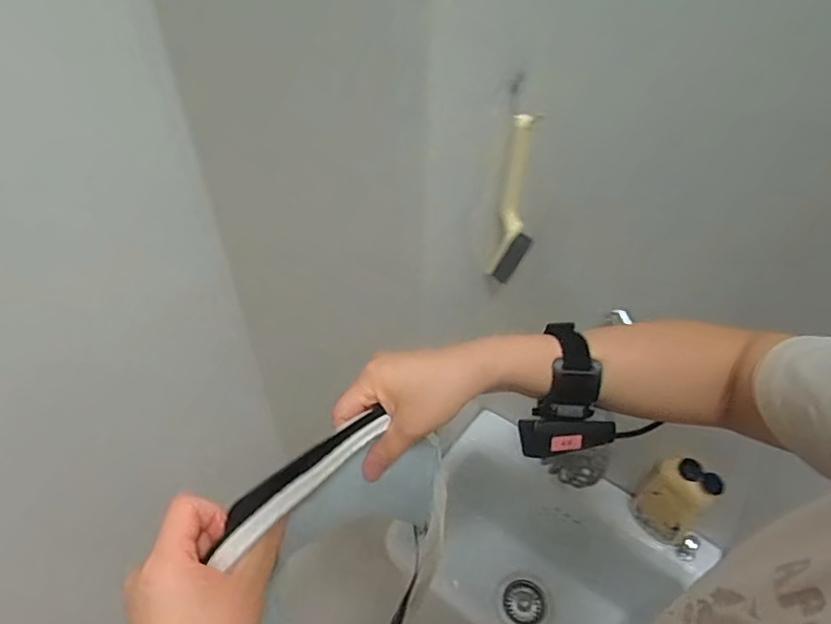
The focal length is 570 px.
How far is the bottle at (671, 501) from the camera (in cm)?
85.9
